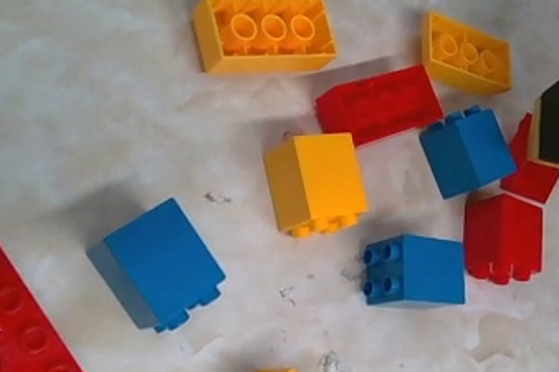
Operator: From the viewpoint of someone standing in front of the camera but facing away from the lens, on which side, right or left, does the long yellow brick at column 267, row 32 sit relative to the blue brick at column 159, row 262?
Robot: Right.
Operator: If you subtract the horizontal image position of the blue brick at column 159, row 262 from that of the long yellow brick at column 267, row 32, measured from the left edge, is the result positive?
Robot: Yes.
